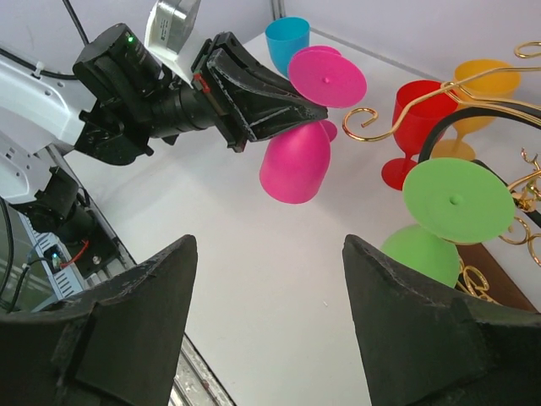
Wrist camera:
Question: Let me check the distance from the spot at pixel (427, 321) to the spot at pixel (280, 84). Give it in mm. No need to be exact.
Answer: 290

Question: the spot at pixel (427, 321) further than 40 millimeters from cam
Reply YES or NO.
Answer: YES

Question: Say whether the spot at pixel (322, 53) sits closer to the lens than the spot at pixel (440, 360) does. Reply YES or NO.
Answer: NO

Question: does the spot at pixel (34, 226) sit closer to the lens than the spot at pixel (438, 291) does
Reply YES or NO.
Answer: NO

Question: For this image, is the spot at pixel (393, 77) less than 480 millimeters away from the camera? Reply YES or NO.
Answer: NO

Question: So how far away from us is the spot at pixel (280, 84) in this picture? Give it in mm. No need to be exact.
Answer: 322

